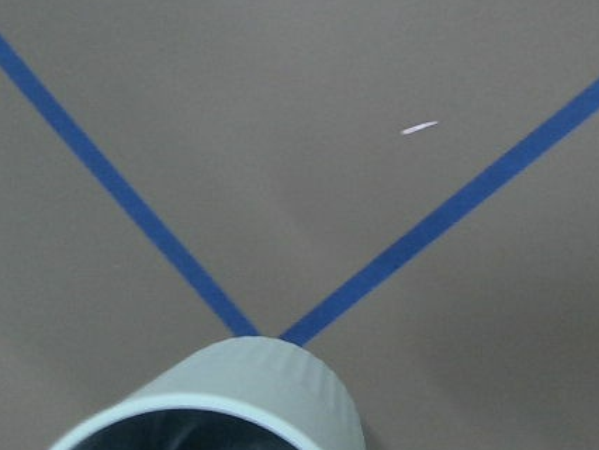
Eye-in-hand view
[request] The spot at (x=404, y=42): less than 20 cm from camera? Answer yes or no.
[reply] no
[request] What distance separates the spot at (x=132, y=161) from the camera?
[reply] It's about 28.9 cm away.
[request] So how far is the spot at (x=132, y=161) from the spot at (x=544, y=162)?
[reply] Looks like 17.6 cm.
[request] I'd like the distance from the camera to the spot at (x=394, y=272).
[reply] 27.9 cm.
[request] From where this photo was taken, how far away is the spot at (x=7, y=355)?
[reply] I'd estimate 31.1 cm.
